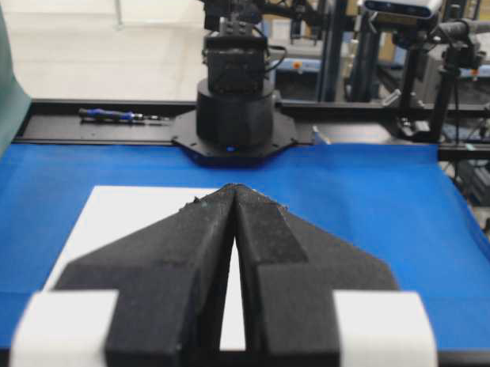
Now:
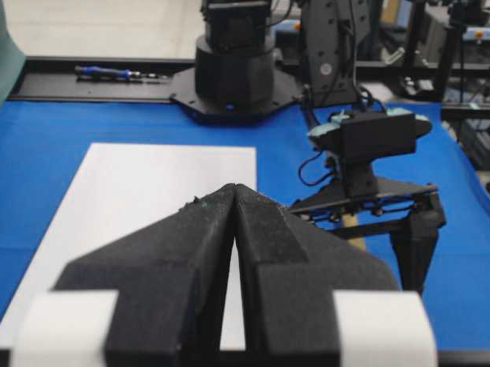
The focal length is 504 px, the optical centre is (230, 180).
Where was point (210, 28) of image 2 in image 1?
[209, 73]
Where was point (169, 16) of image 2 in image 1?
[171, 54]
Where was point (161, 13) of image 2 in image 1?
[164, 51]
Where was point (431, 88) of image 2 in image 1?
[428, 129]
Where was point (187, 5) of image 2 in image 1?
[188, 44]
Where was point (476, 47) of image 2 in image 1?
[473, 83]
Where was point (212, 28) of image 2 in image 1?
[211, 72]
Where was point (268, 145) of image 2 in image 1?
[268, 187]
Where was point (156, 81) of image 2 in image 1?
[158, 122]
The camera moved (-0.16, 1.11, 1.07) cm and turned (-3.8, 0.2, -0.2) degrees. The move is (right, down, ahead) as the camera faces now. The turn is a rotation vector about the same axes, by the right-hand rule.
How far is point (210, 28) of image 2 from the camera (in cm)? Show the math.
Match in image 1: (209, 73)
Lens distortion: small
With the camera's turn undone = (209, 73) rotated by (3.8, -0.2, 0.2) degrees = (207, 37)
Parallax in y = 37 - 28 = 9 px, too small to triangulate
Depth by eye ~ 69.7 cm
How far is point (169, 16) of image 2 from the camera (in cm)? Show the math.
Match in image 1: (171, 54)
Lens distortion: small
With the camera's turn undone = (171, 54) rotated by (3.8, -0.2, 0.2) degrees = (169, 18)
Parallax in y = 18 - 16 = 2 px, too small to triangulate
Depth by eye ~ 323.8 cm
